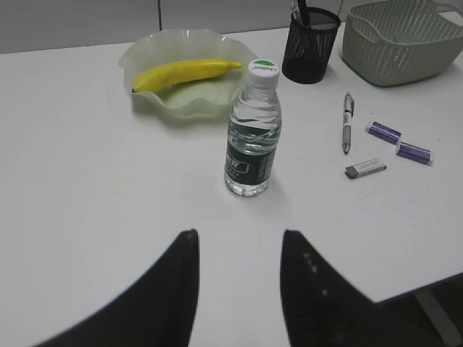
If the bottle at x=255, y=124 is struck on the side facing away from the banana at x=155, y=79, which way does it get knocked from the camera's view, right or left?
left
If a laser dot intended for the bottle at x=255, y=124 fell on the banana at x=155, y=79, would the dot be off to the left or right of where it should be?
left
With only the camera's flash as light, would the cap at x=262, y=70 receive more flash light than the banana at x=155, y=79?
yes
